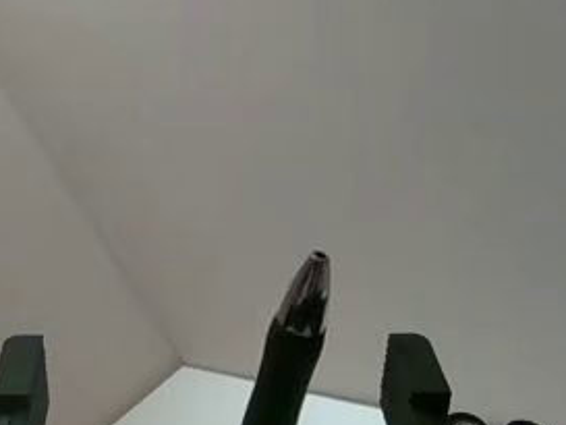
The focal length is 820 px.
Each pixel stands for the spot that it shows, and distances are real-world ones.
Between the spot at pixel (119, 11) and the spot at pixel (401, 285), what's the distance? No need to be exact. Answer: 30 cm
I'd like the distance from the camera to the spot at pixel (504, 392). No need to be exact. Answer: 56 cm
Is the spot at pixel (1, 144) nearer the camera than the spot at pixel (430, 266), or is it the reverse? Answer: The spot at pixel (430, 266)
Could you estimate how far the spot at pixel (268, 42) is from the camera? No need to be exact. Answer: 52 cm
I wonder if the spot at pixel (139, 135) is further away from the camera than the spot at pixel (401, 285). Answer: Yes
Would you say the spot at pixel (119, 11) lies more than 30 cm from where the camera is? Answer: Yes
